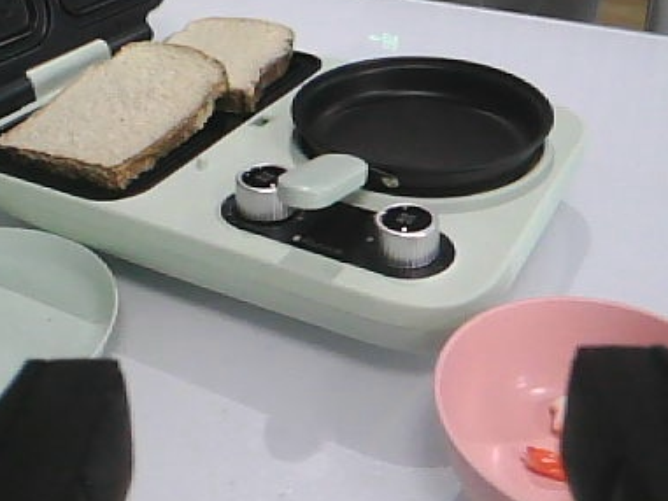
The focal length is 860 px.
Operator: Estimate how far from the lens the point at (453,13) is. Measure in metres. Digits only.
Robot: 0.911
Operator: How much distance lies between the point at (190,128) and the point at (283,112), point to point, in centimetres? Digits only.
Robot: 7.4
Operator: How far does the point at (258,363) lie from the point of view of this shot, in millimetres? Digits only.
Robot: 460
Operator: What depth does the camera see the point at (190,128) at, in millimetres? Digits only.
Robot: 527
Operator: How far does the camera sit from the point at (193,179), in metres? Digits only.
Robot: 0.501
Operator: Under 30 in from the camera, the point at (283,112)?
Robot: Yes.
